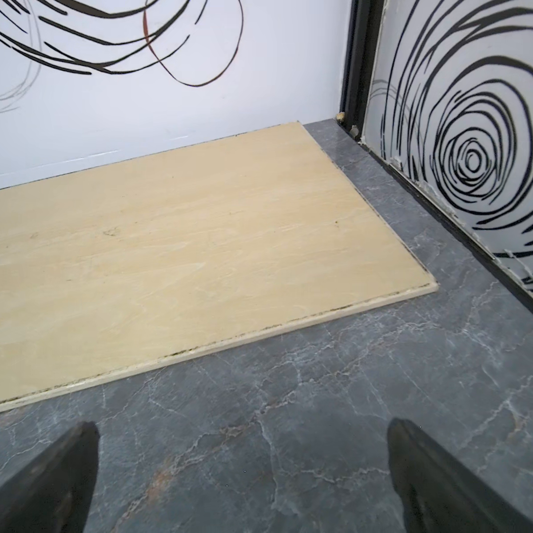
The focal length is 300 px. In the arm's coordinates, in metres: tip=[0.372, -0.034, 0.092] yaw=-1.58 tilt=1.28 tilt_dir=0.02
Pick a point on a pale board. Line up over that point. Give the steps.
Pale board: at (149, 258)
Going straight down, the gripper lands at: (260, 498)
Gap right in the picture ≈ -0.097 m
Gap up in the picture ≈ 0.166 m
Picture right, in the arm's axes = (cos(yaw), sin(yaw)) = (cos(-1.58), sin(-1.58)) = (-0.009, -1.000)
Picture up, in the arm's axes = (-sin(yaw), cos(yaw)) = (1.000, -0.009)
Move = gap right * picture right + gap up * picture up = -0.097 * (-0.009, -1.000) + 0.166 * (1.000, -0.009) = (0.167, 0.096) m
New position = tip + move = (0.372, -0.034) + (0.167, 0.096) = (0.539, 0.062) m
Distance to move = sqrt(0.167^2 + 0.096^2) = 0.193 m
Lined up already (within 0.02 m)? 0.193 >= 0.02, so no
